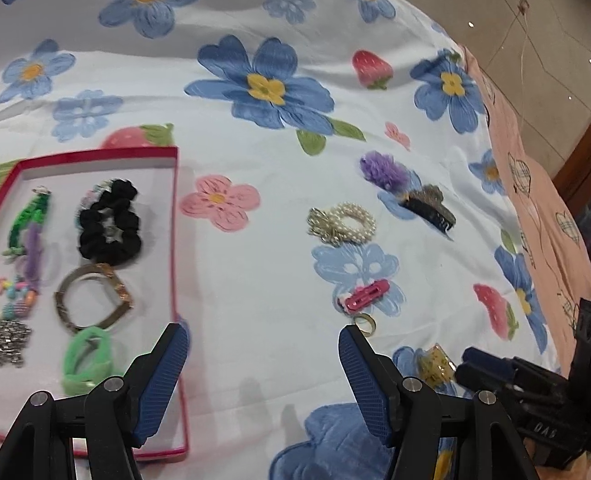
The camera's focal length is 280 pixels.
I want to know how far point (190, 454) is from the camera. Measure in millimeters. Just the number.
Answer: 121
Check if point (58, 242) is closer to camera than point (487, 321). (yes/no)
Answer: yes
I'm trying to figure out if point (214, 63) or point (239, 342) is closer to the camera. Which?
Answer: point (239, 342)
